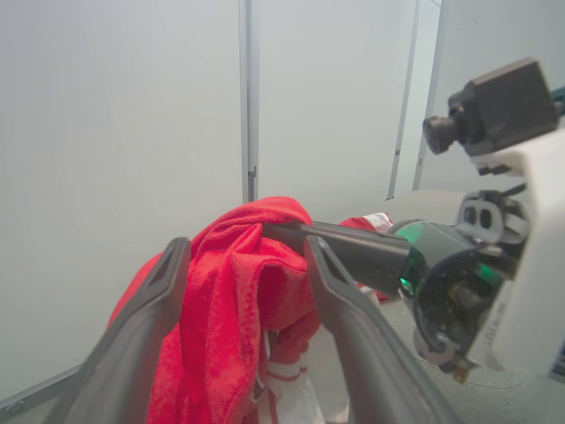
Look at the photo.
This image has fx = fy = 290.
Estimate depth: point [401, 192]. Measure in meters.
1.77 m.

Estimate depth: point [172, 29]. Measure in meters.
0.65 m.

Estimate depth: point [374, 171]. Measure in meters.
1.57 m.

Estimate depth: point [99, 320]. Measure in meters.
0.66 m.

